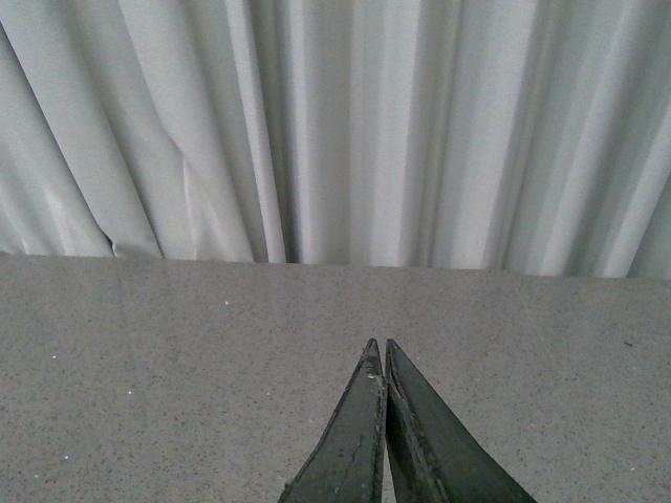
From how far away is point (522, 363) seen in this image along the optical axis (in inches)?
19.00

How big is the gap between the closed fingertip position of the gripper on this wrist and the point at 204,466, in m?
0.345

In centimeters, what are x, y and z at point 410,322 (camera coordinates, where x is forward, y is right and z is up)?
(54.8, 9.8, -8.6)

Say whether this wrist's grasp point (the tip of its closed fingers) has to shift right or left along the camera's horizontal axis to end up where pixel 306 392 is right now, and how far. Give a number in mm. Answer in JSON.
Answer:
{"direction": "left", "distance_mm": 39}

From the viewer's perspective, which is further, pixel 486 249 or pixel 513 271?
pixel 513 271

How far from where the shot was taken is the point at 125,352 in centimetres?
50.3

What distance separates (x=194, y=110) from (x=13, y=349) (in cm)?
37.5

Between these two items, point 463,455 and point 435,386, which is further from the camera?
point 435,386

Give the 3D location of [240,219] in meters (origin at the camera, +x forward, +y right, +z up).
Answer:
(0.656, -0.150, 0.058)

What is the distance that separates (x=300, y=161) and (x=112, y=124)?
0.268 meters

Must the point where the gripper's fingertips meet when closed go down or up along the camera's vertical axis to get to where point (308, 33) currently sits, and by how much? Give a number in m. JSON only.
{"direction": "up", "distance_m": 0.298}

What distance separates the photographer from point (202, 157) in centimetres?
58.1

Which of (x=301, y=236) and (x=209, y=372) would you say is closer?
(x=209, y=372)

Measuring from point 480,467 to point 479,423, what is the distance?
15.48 inches

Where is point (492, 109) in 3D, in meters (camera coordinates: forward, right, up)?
(0.551, 0.207, 0.195)

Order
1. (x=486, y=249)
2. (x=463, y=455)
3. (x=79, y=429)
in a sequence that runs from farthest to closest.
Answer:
(x=486, y=249) > (x=79, y=429) > (x=463, y=455)

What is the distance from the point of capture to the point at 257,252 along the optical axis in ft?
2.291

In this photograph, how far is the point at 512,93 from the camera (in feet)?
1.731

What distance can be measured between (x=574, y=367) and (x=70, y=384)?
569 mm

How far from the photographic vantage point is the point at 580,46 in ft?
1.704

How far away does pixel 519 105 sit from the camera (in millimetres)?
536

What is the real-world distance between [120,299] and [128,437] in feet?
0.826

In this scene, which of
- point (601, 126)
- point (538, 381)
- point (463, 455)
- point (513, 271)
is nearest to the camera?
point (463, 455)

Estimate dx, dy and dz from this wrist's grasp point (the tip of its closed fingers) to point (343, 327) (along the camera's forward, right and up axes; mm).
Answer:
(440, 2, -69)

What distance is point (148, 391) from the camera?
451 mm

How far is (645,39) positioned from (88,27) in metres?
0.682

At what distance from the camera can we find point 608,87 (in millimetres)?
513
